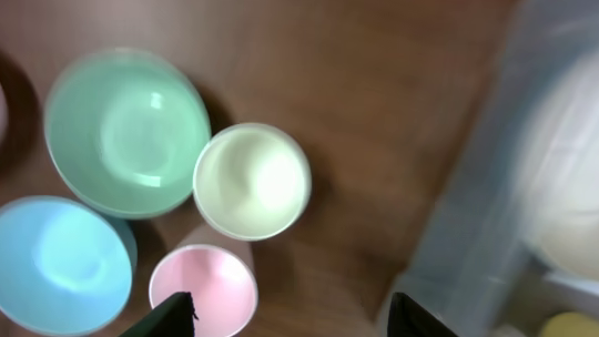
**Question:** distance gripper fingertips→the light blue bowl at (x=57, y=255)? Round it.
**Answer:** Approximately 13 inches.

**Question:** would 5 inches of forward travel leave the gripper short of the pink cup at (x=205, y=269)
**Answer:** yes

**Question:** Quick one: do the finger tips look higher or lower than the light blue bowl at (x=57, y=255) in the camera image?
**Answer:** The finger tips are lower in the camera image.

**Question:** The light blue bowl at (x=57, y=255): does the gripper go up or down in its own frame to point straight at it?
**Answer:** It's down.

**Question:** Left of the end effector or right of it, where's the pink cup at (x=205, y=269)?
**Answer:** Looks like left.

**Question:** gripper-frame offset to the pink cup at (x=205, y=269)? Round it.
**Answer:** Move the gripper 3 inches to the left, 6 inches down and 8 inches forward.

